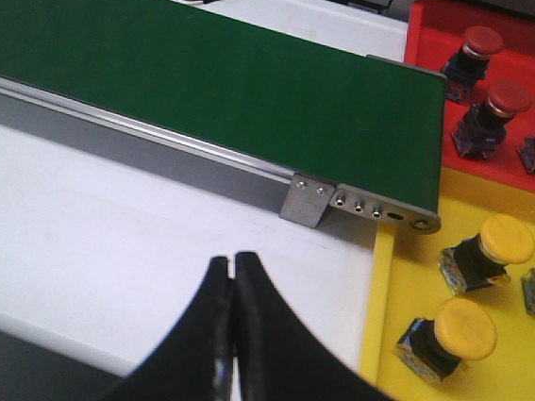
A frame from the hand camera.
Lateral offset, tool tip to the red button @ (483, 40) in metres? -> right: 0.239 meters
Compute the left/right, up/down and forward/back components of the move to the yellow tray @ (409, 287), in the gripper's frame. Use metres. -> right: 0.142 meters, down: 0.157 meters and forward: 0.225 meters
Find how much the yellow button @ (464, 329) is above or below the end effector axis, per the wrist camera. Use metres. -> down: 0.126 meters
